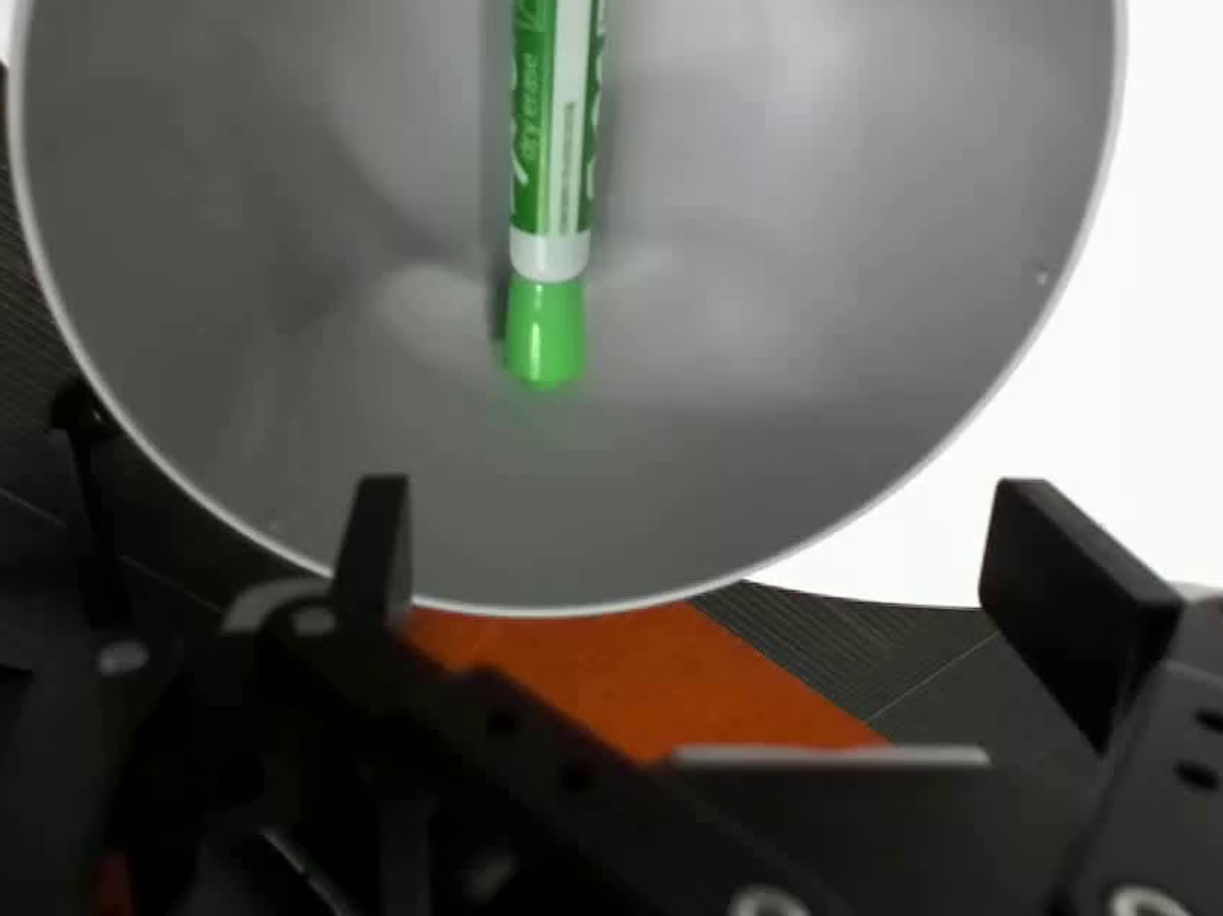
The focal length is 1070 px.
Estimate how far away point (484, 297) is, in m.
0.247
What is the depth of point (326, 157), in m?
0.225
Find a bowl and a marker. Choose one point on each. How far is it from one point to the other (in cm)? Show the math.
Bowl: at (210, 234), depth ~ 20.5 cm
Marker: at (560, 115), depth ~ 20.4 cm
Difference across the image ~ 7.1 cm
Depth difference = 20.5 - 20.4 = 0.1 cm
Straight-line distance = sqrt(difference across the image**2 + depth difference**2) = sqrt(7.1**2 + 0.1**2) = 7.1 cm
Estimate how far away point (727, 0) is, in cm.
21.1
